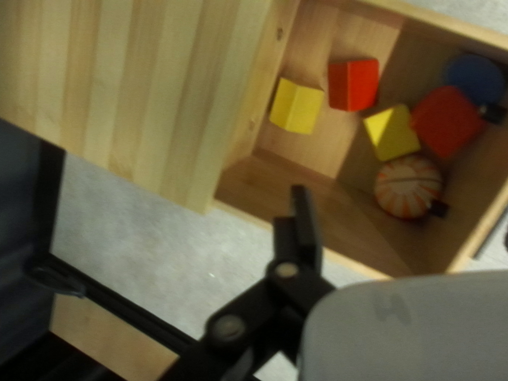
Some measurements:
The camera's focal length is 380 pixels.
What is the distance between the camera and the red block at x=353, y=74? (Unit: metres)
0.314 metres

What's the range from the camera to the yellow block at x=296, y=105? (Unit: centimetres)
33.5 centimetres

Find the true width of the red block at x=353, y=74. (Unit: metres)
0.042 metres

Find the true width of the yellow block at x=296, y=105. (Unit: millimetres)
41 millimetres

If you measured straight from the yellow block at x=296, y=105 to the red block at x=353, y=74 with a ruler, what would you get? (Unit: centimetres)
5.4 centimetres

